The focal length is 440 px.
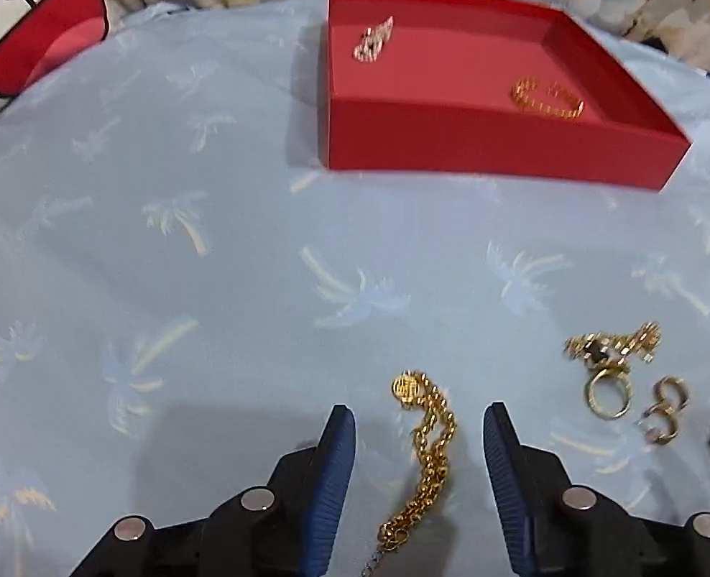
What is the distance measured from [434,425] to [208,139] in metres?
0.22

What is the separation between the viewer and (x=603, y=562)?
5.2cm

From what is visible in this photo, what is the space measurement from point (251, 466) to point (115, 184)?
0.616 feet

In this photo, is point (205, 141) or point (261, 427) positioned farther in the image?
point (205, 141)

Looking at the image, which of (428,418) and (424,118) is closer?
(428,418)

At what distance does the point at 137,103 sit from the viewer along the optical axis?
298 mm

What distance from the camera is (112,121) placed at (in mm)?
283

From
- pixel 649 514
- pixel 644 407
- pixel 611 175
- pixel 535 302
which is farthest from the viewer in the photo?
pixel 611 175

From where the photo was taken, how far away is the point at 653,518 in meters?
0.12

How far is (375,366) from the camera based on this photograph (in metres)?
0.16

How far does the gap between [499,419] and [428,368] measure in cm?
5.6

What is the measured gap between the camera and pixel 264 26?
385 mm

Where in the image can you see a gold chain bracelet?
[428,466]

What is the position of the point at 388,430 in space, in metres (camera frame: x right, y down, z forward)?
(0.011, 0.048, 0.144)

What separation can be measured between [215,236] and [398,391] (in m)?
0.11

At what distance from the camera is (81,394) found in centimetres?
14.5

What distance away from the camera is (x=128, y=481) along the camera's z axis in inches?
4.94

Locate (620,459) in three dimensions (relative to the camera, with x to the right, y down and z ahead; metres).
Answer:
(0.097, 0.065, 0.134)
